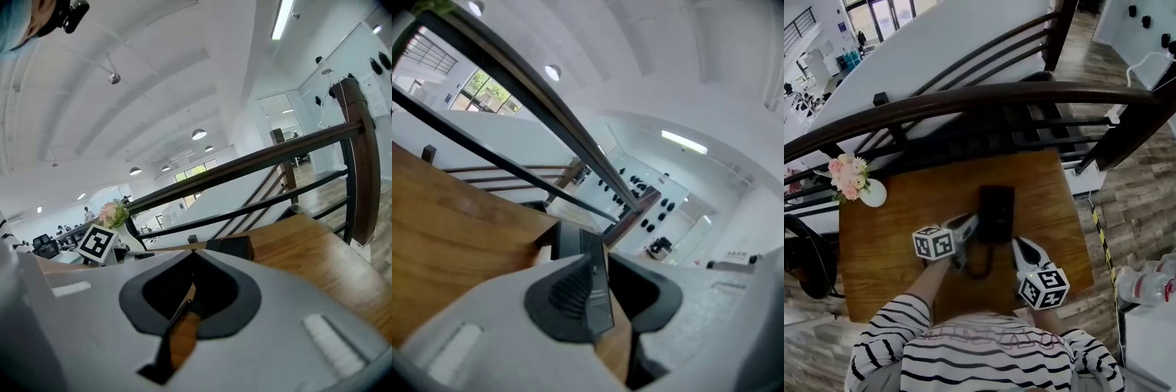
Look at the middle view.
What's the z-distance of the spot at pixel (647, 192) from the camera?
A. 1.19 meters
B. 0.24 meters
C. 0.41 meters
D. 0.69 meters
A
Which one is closer to the lens, the spot at pixel (520, 219) or the spot at pixel (556, 151), in this image?
A. the spot at pixel (520, 219)
B. the spot at pixel (556, 151)
A
Who's farther from the camera here, the spot at pixel (545, 157) or the spot at pixel (608, 135)?
A. the spot at pixel (608, 135)
B. the spot at pixel (545, 157)
A
